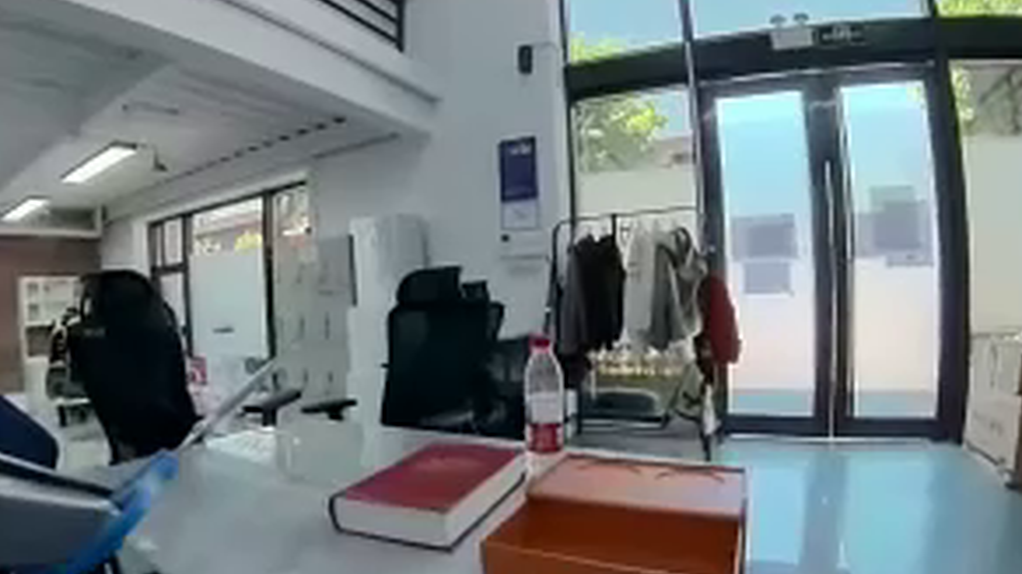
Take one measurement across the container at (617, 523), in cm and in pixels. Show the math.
Physical size ≈ 25.1 cm
Edge pixels: (512, 511), (744, 550)
Size in pixels = sqrt((744 - 512)^2 + (550 - 511)^2) = 235 px
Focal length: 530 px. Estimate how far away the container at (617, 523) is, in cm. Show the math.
Depth = focal length * physical size / size in pixels = 530 * 25.1 / 235 = 56.6 cm
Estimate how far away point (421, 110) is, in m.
3.886
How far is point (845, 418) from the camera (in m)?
3.054
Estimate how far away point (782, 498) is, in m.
2.303
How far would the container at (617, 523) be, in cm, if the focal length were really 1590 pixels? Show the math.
Depth = focal length * physical size / size in pixels = 1590 * 25.1 / 235 = 169.8 cm
